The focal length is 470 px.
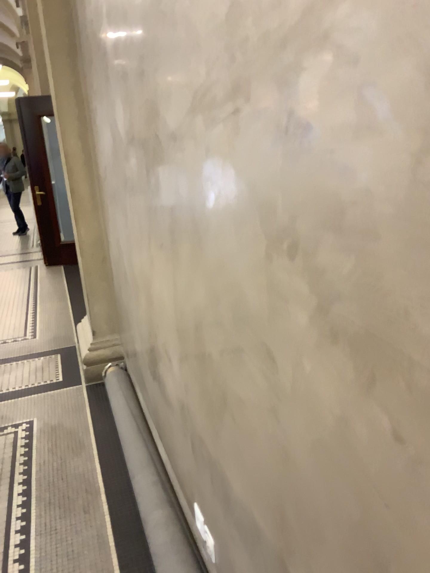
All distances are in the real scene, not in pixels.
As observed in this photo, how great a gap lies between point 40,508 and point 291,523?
5.48 feet

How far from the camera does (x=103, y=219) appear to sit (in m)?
2.76

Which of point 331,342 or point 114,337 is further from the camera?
point 114,337

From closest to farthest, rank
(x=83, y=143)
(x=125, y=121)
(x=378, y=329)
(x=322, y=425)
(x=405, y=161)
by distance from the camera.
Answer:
(x=405, y=161) < (x=378, y=329) < (x=322, y=425) < (x=125, y=121) < (x=83, y=143)

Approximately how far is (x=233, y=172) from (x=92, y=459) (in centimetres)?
201

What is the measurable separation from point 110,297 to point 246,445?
221 centimetres

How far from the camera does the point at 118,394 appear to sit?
8.92ft

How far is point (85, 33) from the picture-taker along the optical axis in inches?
93.5

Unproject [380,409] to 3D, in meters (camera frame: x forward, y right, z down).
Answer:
(0.51, 0.18, 0.14)

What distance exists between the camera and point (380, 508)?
1.78ft

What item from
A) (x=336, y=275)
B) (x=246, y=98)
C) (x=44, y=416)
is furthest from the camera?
(x=44, y=416)

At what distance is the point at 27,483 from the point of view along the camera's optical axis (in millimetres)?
2248

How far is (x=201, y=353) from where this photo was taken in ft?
4.01

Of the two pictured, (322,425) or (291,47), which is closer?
(291,47)

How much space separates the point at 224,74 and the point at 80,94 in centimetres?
244

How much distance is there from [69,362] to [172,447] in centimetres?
192

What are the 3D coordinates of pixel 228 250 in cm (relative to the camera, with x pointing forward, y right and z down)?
(91, 2, -7)

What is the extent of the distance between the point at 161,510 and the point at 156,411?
39 cm

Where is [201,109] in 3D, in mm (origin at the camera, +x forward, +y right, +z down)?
(925, -28, -345)

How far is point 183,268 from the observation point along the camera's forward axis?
4.15ft

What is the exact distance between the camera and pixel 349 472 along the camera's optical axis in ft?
1.97

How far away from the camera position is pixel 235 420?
3.40ft

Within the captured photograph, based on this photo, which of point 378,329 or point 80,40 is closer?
point 378,329
